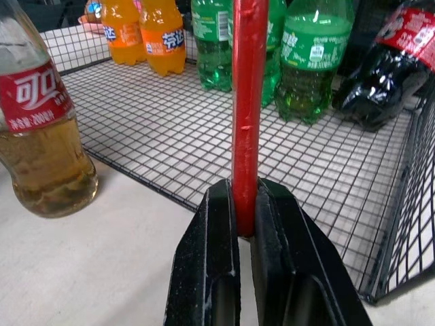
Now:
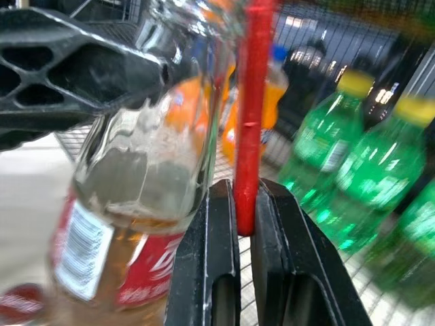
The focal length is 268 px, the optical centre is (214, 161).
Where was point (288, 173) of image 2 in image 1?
[200, 62]
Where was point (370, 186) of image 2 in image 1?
hidden
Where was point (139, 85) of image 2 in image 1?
out of view
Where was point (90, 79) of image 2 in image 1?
out of view
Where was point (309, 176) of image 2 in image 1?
[214, 58]
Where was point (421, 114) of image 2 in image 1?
out of view
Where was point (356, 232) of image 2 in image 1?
hidden
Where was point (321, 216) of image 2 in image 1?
hidden
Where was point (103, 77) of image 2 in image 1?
out of view
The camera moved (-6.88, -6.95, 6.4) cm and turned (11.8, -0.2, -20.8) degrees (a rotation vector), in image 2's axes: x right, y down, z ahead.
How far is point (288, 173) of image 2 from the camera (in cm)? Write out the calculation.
Match in image 1: (200, 62)
Lens distortion: small
Corrected for the turn = (200, 62) rotated by (-11.8, 0.2, 20.8) degrees = (226, 122)
Parallax in x = 226 − 288 = -62 px
Pixels from centre = 226 − 214 = 12 px
Depth = (focal length × move right − pixels from centre × move ahead) / parallax = (268 × (-6.88) − 12 × 6.4) / (-62) = (-1843.84 − 76.8) / (-62) = -1920.64 / (-62) = 31.0 cm
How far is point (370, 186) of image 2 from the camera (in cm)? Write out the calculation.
Match in image 1: hidden, so can't triangulate
Depth ≈ 23.5 cm
